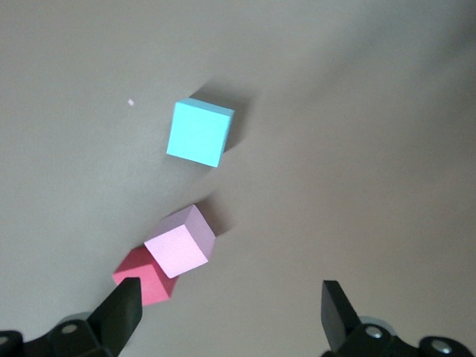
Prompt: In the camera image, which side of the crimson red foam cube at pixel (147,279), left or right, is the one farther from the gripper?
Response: left

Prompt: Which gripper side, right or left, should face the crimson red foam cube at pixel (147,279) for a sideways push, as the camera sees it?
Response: left

